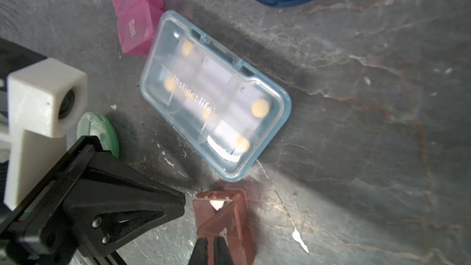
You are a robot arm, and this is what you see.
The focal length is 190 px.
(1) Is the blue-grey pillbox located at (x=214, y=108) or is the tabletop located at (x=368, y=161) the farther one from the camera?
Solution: blue-grey pillbox
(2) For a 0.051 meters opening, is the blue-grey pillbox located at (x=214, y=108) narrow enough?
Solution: nope
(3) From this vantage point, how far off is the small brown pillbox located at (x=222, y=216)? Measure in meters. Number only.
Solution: 0.135
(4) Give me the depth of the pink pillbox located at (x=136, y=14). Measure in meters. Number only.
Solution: 0.151
